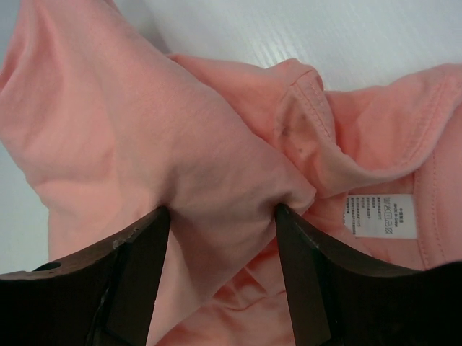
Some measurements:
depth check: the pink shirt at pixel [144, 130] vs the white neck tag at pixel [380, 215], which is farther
white neck tag
